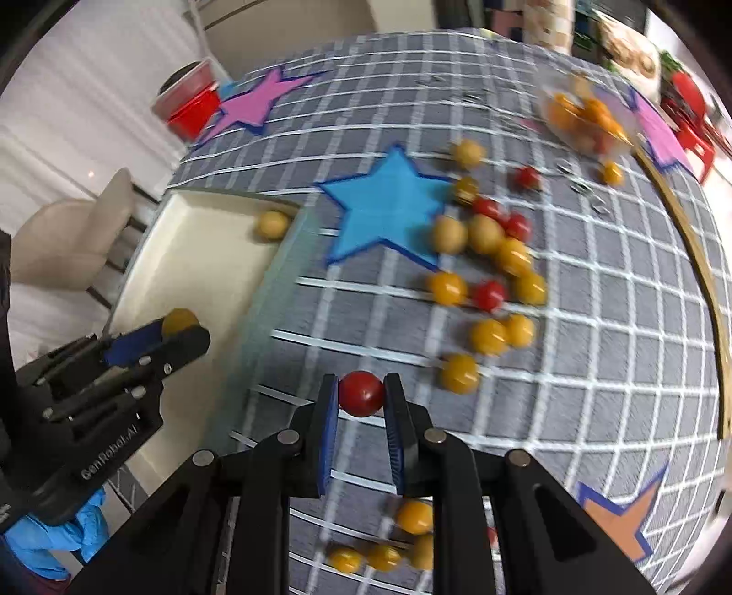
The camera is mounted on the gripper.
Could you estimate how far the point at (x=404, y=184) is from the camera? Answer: 209mm
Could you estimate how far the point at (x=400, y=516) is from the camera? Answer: 138mm
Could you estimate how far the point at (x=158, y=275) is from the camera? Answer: 261mm
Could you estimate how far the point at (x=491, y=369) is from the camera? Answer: 158mm
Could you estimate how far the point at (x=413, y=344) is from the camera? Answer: 175mm
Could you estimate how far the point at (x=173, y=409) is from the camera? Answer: 207mm
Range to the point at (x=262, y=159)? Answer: 265mm
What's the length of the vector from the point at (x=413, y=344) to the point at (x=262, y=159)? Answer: 252mm
